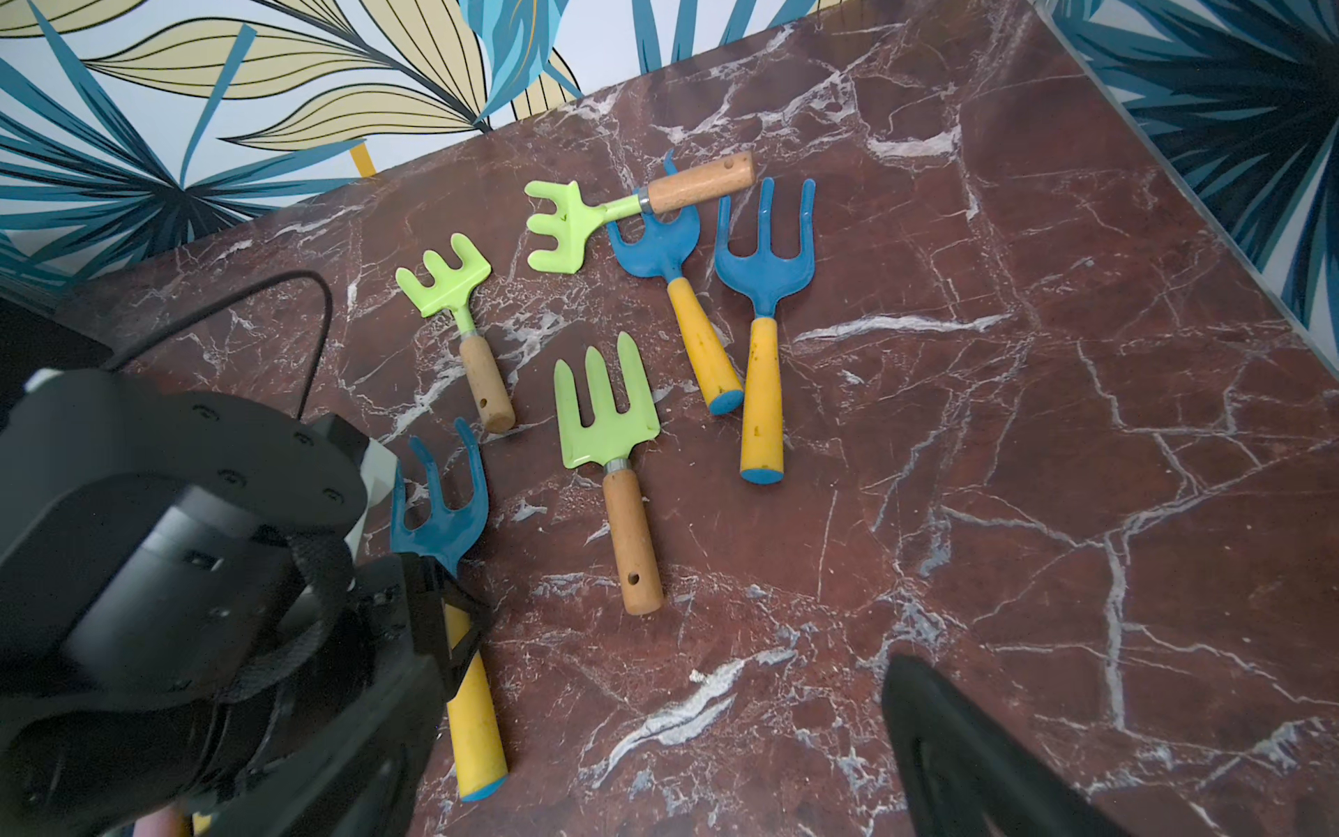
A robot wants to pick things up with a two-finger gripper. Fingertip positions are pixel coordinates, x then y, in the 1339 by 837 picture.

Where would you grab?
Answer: [[660, 314], [706, 290]]

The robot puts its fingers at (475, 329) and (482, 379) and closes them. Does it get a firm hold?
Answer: No

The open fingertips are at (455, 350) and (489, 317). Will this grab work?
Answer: Yes

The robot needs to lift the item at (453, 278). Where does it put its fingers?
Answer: [[455, 342], [487, 315]]

